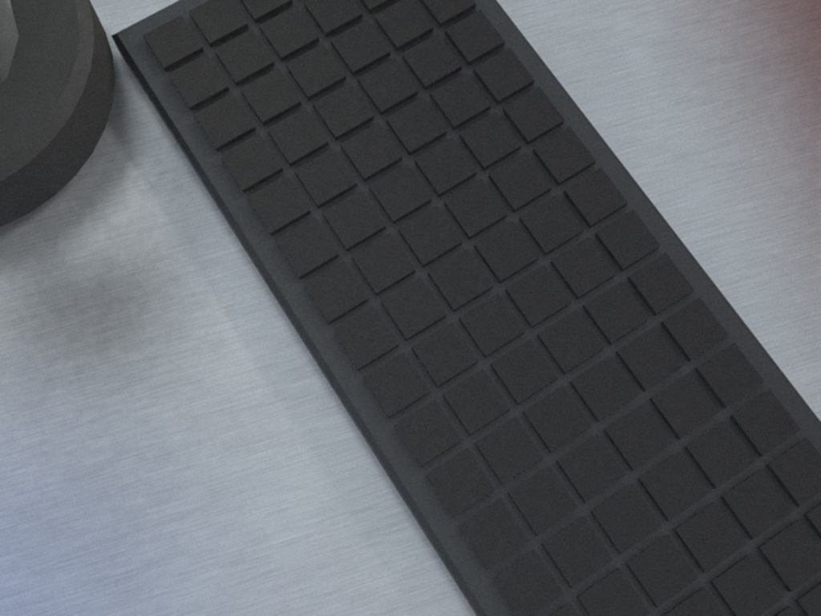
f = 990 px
For this image, is the keyboard at [496, 306] less than 23 inches away from the camera? (yes/no)
yes

For this image, is the spot at [639, 199] less than 6.6 inches away from the camera? (yes/no)
no

For this image, is the spot at [293, 377] less than 6.4 inches away from the camera? (yes/no)
no

For this image, is the spot at [657, 256] less than 20 inches away from the camera? (yes/no)
yes

